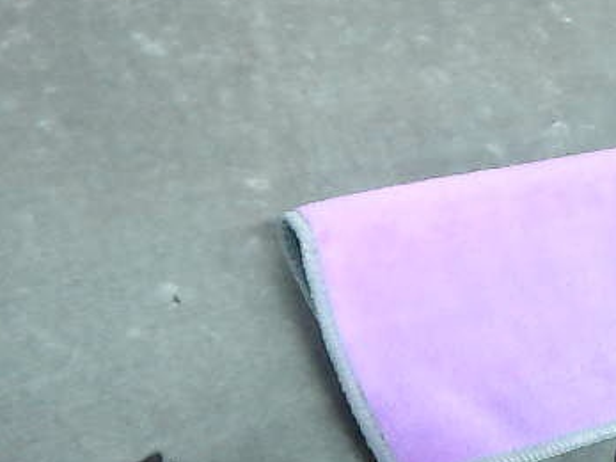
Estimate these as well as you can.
- From the camera, how far is the point at (185, 219)?
- approx. 347 millimetres
- At what distance from the camera does the point at (212, 448) appear?
- approx. 291 millimetres
- I need to know if the point at (59, 299) is closer than 200 millimetres to the camera. Reply YES or NO.
- NO
